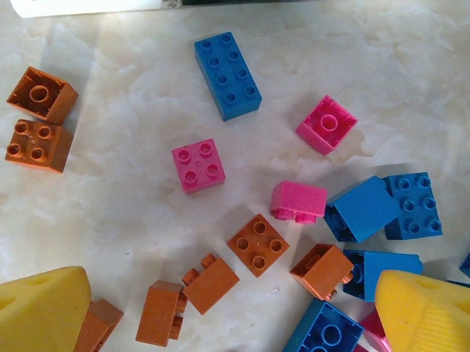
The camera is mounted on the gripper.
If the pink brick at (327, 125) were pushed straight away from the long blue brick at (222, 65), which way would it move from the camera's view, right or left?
Right.
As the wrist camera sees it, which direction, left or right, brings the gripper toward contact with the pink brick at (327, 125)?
Right.
